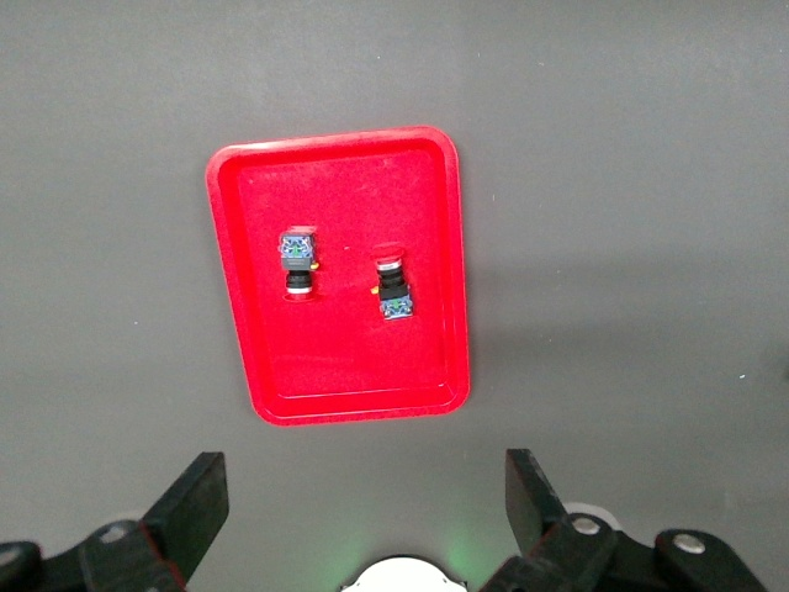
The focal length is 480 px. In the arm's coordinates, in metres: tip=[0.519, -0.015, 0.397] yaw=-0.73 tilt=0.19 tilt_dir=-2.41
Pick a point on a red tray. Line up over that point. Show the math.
Red tray: at (245, 246)
Going straight down, the gripper lands at: (395, 265)
Error right in the picture ≈ -0.171 m
Error up in the picture ≈ 0.022 m
Picture right, in the arm's axes = (cos(yaw), sin(yaw)) = (cos(-0.73), sin(-0.73)) = (0.745, -0.667)
Picture up, in the arm's axes = (-sin(yaw), cos(yaw)) = (0.667, 0.745)
Move = error right × picture right + error up × picture up = -0.171 × (0.745, -0.667) + 0.022 × (0.667, 0.745) = (-0.113, 0.130) m
New position = tip + move = (0.519, -0.015) + (-0.113, 0.130) = (0.406, 0.115) m
Length of the move = √((-0.113)² + 0.130²) = 0.172 m
Lined up before the move (within 0.02 m)? 0.172 ≥ 0.02, so no
